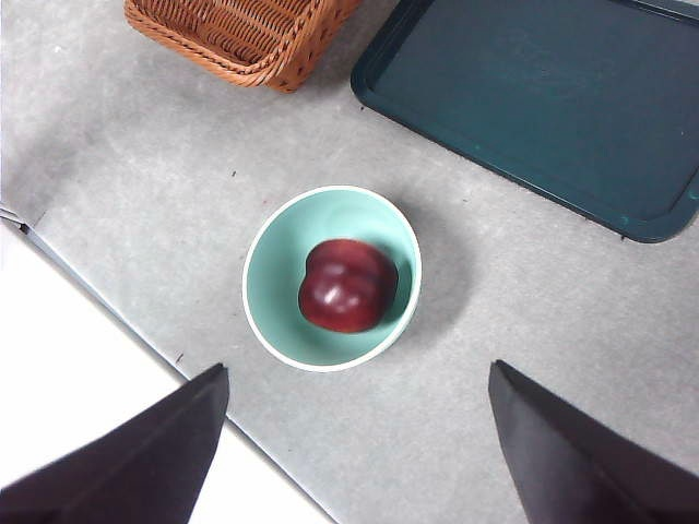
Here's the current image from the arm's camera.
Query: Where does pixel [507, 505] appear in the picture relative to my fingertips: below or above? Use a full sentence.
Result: In the picture, pixel [507, 505] is below the fingertips.
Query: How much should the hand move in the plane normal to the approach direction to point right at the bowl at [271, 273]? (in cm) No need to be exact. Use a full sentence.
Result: Aligning the claw with the bowl at [271, 273] in the gripper's own frame takes 6 centimetres left and 6 centimetres down.
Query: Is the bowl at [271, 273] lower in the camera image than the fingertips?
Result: No.
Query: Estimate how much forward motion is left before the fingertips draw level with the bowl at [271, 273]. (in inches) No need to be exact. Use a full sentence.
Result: The forward offset of the bowl at [271, 273] from the gripper's fingertips along the gripper's axis is 9 inches.
